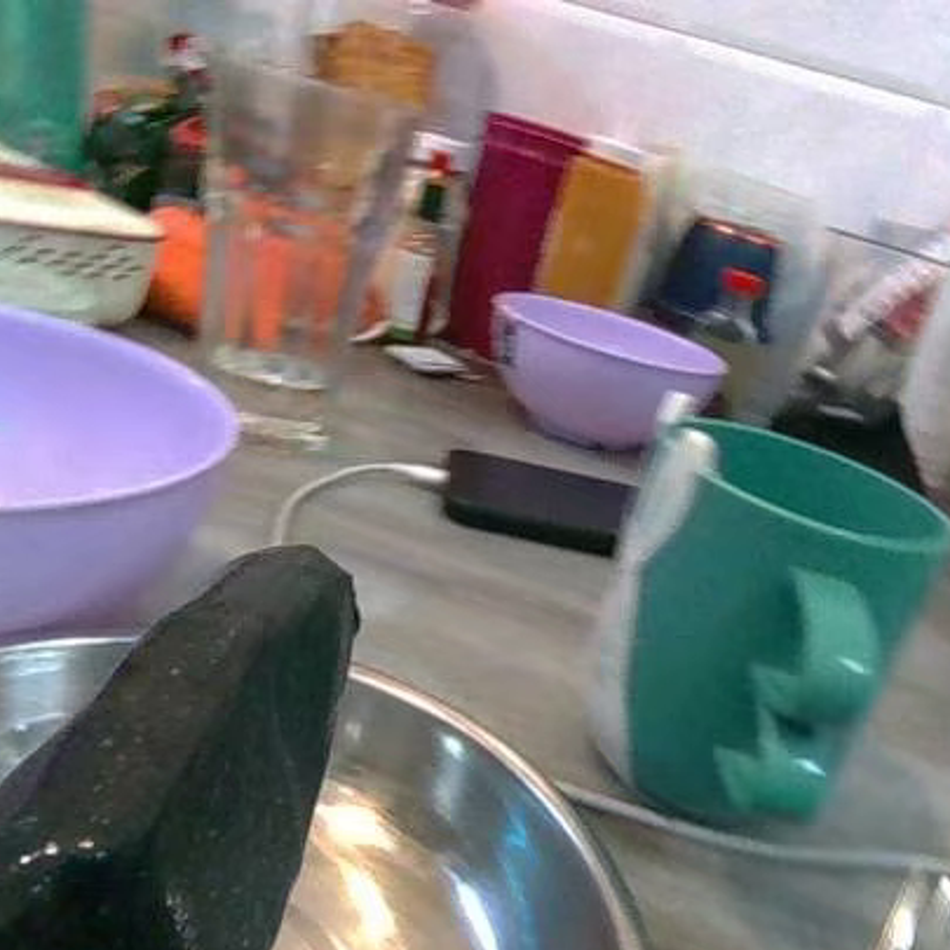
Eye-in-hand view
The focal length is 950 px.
1. Say which is more distant from the camera: the purple bowl located at column 12, row 463 or the teal mug located at column 779, row 568.
(A) the teal mug
(B) the purple bowl
(B) the purple bowl
2. length the teal mug located at column 779, row 568 please
(A) 66 millimetres
(B) 40 millimetres
(C) 111 millimetres
(C) 111 millimetres
3. What distance separates the teal mug located at column 779, row 568 from the purple bowl located at column 12, row 463?
(A) 211 millimetres
(B) 321 millimetres
(C) 139 millimetres
(A) 211 millimetres
